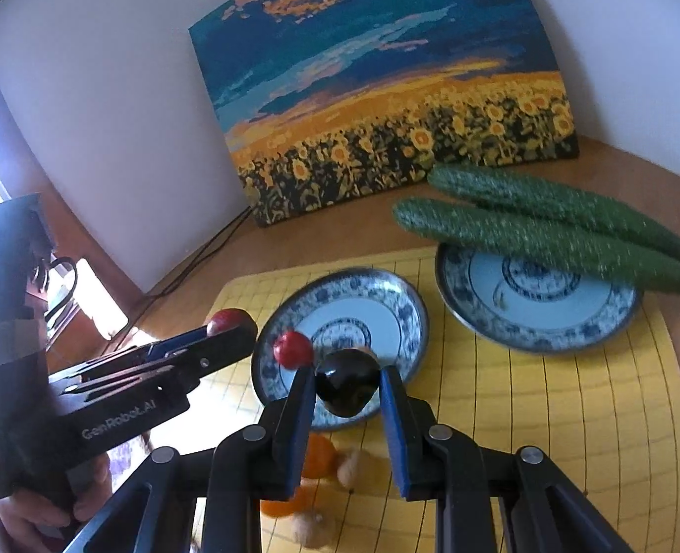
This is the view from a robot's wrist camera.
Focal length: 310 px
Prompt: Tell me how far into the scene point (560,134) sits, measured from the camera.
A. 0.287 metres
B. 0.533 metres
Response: A.

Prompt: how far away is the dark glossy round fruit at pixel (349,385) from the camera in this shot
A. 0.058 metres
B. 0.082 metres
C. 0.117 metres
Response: C.

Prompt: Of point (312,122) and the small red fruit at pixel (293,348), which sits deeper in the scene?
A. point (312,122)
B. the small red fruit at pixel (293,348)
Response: A.

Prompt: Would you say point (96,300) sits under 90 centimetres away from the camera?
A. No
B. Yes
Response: B.

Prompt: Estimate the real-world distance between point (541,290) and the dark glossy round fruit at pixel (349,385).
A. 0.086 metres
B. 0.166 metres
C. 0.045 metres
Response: B.

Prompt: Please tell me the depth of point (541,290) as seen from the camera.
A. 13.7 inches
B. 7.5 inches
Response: B.

